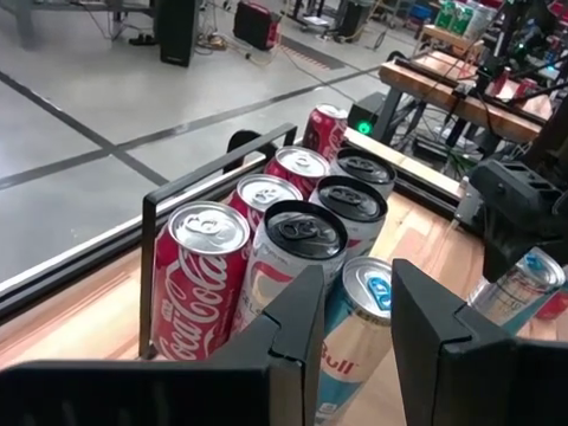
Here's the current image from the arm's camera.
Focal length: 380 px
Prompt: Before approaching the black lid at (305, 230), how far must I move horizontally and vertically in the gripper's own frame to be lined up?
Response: left 1.3 cm, down 3.3 cm

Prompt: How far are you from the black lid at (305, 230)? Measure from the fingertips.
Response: 12.6 cm

